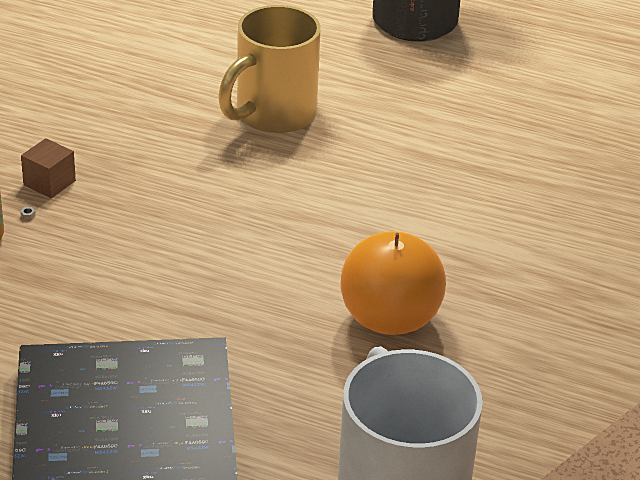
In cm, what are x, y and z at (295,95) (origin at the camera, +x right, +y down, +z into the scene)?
(-2.0, -11.6, 135.1)

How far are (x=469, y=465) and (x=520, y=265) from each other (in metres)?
0.292

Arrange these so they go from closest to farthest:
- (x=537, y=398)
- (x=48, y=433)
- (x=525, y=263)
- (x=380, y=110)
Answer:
1. (x=48, y=433)
2. (x=537, y=398)
3. (x=525, y=263)
4. (x=380, y=110)

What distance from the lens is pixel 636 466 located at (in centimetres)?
106.2

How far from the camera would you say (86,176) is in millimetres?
1314

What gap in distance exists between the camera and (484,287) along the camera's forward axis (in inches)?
48.37

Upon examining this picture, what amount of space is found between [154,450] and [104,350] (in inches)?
3.93

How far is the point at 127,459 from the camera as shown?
1.057 meters

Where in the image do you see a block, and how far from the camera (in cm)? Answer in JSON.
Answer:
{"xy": [48, 168], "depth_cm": 127.3}

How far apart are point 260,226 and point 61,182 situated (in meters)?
0.159

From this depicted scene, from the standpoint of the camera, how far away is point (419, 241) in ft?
3.824

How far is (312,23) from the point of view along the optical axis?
1.359 m

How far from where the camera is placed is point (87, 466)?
41.37 inches

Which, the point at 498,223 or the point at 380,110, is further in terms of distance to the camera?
the point at 380,110

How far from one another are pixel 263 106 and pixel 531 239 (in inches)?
9.69

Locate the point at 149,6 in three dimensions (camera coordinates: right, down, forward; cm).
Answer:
(-15.4, -21.0, 151.4)

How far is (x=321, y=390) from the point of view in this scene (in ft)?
3.735

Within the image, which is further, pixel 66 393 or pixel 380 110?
pixel 380 110
